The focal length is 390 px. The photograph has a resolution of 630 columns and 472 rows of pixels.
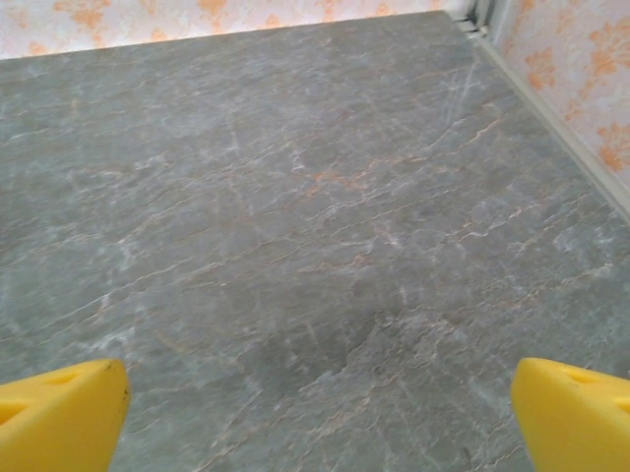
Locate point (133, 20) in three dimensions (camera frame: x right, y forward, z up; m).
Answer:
(-0.220, 0.452, 0.253)

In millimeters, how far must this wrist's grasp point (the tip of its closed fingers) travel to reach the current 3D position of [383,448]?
126

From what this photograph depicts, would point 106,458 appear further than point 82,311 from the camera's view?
No

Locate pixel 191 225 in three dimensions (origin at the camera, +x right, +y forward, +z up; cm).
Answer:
(-9.3, 28.0, 0.5)

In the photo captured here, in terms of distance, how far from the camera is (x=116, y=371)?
90 millimetres

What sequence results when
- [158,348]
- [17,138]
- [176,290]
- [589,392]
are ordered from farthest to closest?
1. [17,138]
2. [176,290]
3. [158,348]
4. [589,392]

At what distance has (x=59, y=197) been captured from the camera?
301mm

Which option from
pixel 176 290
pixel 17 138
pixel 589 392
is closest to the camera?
pixel 589 392

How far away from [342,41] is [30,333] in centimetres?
40.3

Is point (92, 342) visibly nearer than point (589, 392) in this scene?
No

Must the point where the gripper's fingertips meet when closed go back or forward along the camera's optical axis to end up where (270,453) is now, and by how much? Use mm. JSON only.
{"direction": "forward", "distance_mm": 98}

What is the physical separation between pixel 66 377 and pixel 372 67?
15.66 inches

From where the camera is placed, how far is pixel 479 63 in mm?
404

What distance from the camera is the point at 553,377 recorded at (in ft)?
0.261

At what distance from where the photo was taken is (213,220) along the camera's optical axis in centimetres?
28.2

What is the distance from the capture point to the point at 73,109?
371 mm

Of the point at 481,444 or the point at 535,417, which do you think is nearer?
the point at 535,417

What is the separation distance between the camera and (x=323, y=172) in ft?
1.018

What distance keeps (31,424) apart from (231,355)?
161 mm

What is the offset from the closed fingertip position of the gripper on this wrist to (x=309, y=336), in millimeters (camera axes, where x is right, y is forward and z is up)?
(-6, 134, -26)

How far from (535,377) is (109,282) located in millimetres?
251

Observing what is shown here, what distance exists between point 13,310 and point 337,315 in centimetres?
20.5

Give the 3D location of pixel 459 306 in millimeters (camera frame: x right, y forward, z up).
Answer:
(86, 237, -45)

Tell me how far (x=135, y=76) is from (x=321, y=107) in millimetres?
207

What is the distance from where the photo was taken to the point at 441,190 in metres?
0.296

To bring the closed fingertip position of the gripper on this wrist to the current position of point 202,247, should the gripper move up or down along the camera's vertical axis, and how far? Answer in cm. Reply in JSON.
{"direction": "up", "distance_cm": 2.5}

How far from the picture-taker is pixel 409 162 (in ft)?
1.034
